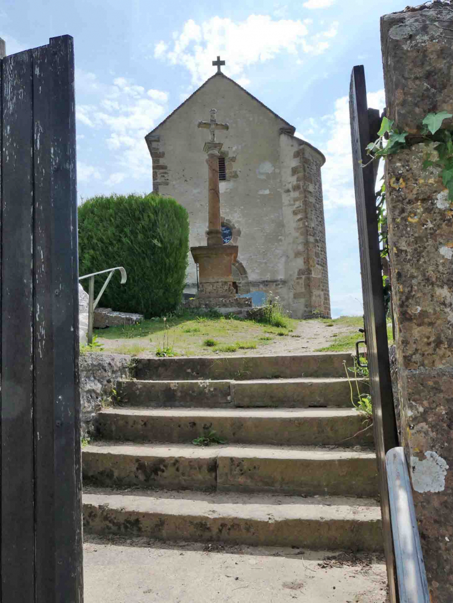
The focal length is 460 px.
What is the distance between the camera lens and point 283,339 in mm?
7031

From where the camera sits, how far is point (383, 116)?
1.73 m

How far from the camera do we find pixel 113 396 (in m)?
4.21

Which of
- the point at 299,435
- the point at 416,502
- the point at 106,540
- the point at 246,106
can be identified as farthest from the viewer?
the point at 246,106

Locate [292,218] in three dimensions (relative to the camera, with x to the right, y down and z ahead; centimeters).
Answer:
(216, -272, 1494)

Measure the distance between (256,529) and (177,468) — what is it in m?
0.78

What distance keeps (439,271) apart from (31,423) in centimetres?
166

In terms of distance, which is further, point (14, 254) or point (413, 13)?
point (14, 254)

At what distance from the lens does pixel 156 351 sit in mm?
5305

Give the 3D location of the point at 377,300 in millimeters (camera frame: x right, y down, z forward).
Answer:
(561, -2, 1695)

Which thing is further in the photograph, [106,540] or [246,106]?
[246,106]

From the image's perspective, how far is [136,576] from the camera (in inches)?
96.4

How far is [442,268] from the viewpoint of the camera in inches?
57.1

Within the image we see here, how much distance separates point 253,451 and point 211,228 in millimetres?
7759

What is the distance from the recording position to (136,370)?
4.69m

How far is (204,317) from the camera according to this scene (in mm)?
8945

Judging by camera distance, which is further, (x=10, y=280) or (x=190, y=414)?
(x=190, y=414)

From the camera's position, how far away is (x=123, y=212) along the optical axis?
994 cm

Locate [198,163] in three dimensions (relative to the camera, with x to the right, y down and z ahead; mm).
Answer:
(-954, -4654, 15414)

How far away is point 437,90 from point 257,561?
8.03ft

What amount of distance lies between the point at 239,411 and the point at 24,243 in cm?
242

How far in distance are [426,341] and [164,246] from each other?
855 centimetres

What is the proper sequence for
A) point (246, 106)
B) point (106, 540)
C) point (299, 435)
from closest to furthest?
point (106, 540), point (299, 435), point (246, 106)
